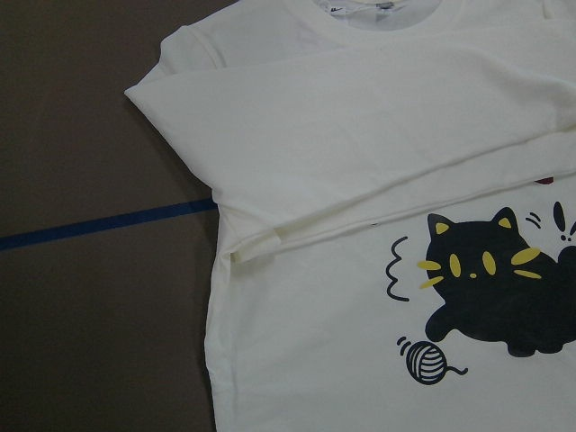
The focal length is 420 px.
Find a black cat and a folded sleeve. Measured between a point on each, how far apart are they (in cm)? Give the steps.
Black cat: at (504, 288), depth ≈ 34.6 cm
Folded sleeve: at (360, 135), depth ≈ 37.5 cm
Gap across the image ≈ 17.5 cm
Depth gap = 37.5 - 34.6 = 2.9 cm
Straight-line distance = √(gap across the image² + depth gap²) = √(17.5² + 2.9²) = 17.7 cm
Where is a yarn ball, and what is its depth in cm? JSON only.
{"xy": [425, 361], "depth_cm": 31.9}
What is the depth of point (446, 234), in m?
0.354
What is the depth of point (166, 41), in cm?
38.1
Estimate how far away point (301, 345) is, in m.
0.311
